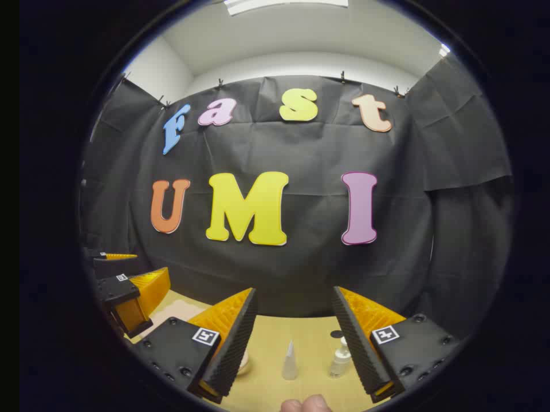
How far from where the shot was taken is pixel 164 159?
0.967 m

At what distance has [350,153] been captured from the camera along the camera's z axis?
2.500ft

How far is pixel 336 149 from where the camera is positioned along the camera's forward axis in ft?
2.534

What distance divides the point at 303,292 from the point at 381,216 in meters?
0.503

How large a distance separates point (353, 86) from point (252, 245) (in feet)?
3.750

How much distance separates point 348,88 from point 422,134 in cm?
52.6

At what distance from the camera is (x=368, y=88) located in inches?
32.88

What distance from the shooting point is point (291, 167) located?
77.9 centimetres

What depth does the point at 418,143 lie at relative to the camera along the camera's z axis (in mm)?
790

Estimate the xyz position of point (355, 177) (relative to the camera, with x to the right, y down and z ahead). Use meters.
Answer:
(0.333, -0.142, 0.733)

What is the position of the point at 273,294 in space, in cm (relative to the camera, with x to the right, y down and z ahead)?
(-1.2, 42.8, 72.3)

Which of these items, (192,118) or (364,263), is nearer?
(364,263)

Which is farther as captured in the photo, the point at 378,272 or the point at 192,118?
the point at 192,118

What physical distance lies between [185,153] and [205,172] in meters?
0.222

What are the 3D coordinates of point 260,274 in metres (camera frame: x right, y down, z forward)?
(-0.062, 0.318, 0.734)

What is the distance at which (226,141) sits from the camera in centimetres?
84.2

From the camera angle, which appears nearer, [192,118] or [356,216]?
[356,216]

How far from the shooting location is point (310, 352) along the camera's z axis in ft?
1.413

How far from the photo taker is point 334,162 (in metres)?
0.762

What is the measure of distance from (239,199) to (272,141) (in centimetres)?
33.8

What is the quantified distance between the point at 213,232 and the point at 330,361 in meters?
0.734
